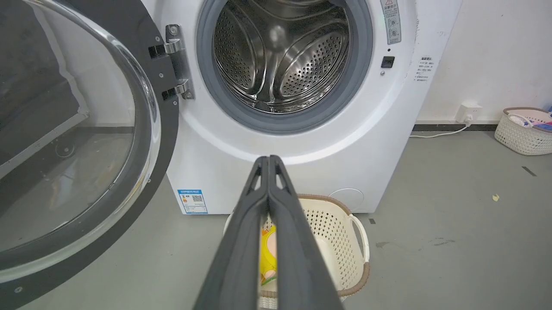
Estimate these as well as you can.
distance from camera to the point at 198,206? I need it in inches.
Maybe 24.8in.
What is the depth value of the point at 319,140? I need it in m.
Maybe 0.509m.
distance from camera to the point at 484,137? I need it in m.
Around 1.036m.
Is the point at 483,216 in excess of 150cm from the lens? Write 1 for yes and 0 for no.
0
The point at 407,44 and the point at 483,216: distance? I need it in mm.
The distance is about 677mm.
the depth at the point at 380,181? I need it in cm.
Roughly 57.1cm from the viewpoint.
